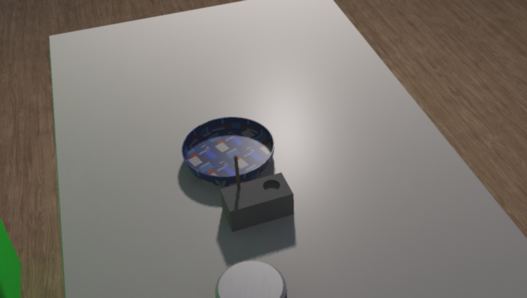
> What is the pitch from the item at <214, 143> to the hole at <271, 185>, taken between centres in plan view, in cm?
12 centimeters.
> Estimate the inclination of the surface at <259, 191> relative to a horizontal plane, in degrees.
0 deg.
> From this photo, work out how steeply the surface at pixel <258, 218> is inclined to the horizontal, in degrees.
90 deg.
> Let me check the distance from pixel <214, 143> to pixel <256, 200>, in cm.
18 centimeters.
